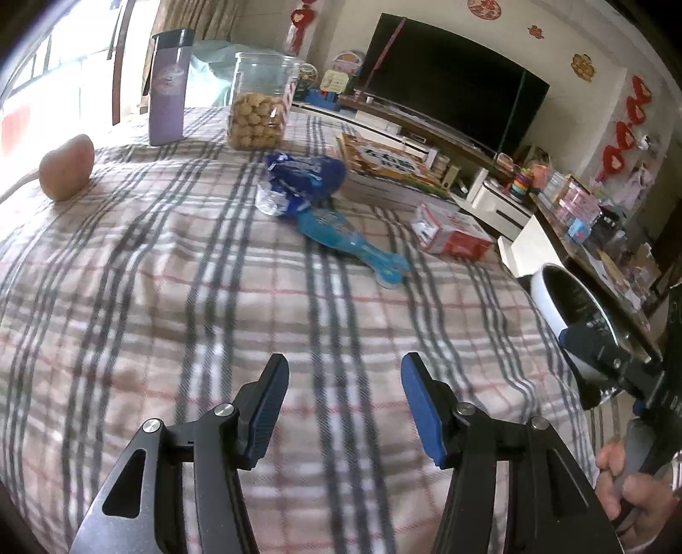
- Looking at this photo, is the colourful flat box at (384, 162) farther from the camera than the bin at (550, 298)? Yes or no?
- yes
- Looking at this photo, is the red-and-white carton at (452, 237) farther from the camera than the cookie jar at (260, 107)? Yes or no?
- no
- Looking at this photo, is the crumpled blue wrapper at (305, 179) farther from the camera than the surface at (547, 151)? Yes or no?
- no
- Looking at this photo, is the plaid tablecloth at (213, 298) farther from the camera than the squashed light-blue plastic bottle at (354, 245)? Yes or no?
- no
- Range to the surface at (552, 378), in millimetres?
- about 188 mm
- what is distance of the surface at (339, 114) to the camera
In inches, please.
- about 58.6 in
